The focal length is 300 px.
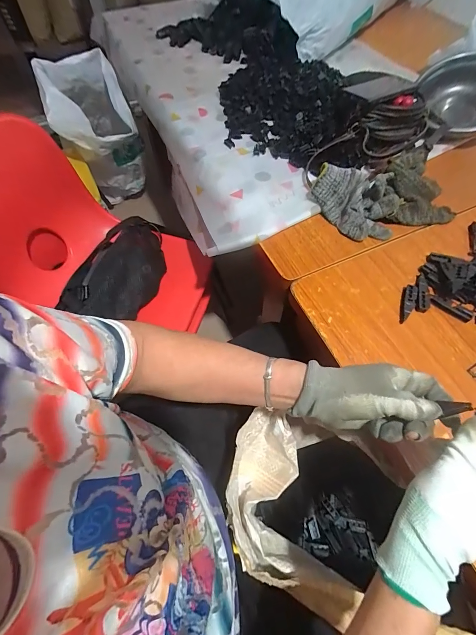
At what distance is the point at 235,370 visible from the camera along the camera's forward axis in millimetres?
332

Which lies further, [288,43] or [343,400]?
[288,43]

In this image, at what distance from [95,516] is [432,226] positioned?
2.031 feet

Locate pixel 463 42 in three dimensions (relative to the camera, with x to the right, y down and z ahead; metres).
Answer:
(0.475, -0.578, 0.628)

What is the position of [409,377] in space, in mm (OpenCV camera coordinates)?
(178, 62, 312)

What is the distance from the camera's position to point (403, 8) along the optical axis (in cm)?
96.6

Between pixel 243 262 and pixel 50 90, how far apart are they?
777 millimetres

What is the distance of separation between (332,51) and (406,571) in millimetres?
1073

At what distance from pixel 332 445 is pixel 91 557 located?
47.2 cm

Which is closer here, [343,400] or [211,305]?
[343,400]

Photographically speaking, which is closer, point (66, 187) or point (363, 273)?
point (363, 273)

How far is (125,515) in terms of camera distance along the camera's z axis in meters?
0.227

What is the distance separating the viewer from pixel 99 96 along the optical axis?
3.500 feet

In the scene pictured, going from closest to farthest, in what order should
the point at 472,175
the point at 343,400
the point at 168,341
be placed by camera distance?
the point at 343,400 < the point at 168,341 < the point at 472,175

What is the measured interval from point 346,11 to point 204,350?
94.3cm

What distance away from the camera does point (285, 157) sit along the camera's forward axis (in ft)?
2.029

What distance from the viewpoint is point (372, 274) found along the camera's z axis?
48.3 cm

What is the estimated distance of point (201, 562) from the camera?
0.315 meters

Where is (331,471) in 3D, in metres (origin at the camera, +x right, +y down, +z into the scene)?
(0.174, 0.287, 0.564)

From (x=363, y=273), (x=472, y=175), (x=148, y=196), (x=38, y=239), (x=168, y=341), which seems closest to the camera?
(x=168, y=341)

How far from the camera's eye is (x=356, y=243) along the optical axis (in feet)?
1.686

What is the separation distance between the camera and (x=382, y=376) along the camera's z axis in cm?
30.3

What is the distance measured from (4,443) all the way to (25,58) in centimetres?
148.8
